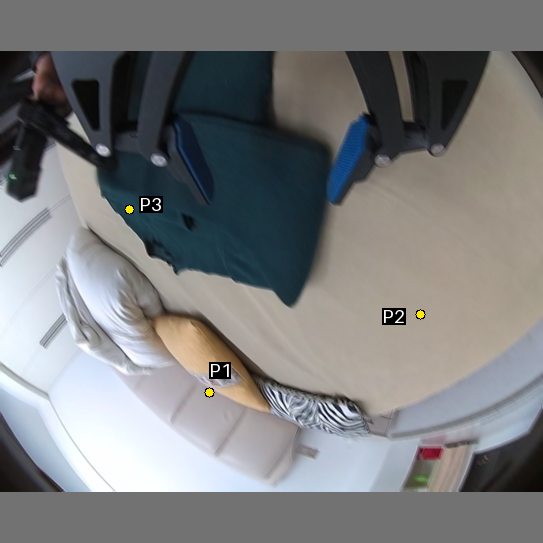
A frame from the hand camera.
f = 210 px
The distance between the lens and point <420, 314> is seventeen centimetres.
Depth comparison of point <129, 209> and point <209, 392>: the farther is point <209, 392>.
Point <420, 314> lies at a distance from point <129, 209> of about fifty-two centimetres.
